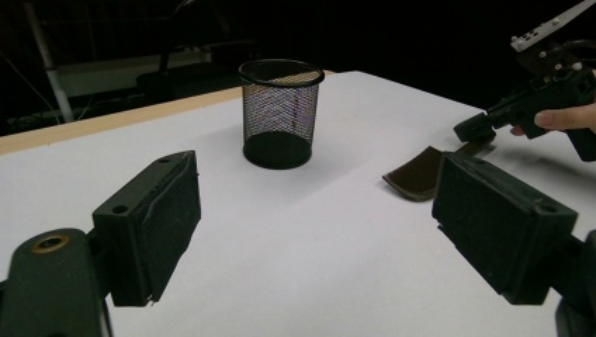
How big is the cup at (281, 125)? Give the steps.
Physical size: about 12.7 cm
Edges: (281, 59), (281, 169)
Size in pixels = 169 - 59 = 110 px
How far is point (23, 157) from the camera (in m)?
0.32
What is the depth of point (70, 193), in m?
0.28
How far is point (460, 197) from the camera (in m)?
0.09
